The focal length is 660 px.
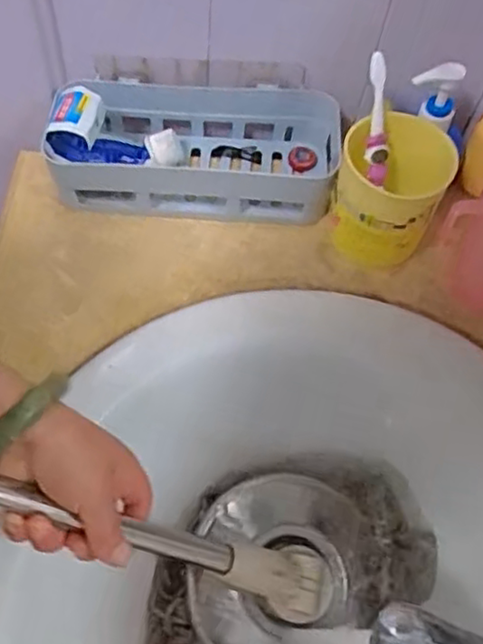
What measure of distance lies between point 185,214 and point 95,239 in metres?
0.085

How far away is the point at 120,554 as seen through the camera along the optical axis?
40.4 cm

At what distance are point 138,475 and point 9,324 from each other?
17.7cm

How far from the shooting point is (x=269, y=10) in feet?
1.780

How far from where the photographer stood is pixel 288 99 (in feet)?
1.923

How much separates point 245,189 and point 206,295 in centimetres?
9.5

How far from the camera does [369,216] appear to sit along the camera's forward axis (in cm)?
51.9

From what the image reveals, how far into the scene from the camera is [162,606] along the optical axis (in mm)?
531

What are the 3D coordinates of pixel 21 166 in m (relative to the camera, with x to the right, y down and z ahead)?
(-0.213, -0.150, 0.606)

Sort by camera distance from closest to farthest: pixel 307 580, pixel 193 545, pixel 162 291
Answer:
pixel 193 545
pixel 307 580
pixel 162 291

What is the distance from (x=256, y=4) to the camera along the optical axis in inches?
21.20

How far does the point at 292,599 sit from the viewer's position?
0.496m

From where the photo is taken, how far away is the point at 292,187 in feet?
1.762

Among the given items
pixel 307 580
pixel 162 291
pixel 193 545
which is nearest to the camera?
pixel 193 545

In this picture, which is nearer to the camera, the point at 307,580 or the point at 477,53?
the point at 307,580

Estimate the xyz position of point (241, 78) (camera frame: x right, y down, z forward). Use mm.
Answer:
(-1, -218, 570)

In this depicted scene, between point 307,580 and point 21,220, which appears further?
point 21,220

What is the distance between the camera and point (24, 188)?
58.6cm

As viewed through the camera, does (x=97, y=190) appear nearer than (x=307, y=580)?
No

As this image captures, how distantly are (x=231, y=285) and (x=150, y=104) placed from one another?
19.1 centimetres

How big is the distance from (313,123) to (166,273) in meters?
0.198

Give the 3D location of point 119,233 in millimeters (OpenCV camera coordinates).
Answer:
(-109, -80, 574)

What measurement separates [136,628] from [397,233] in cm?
36.0
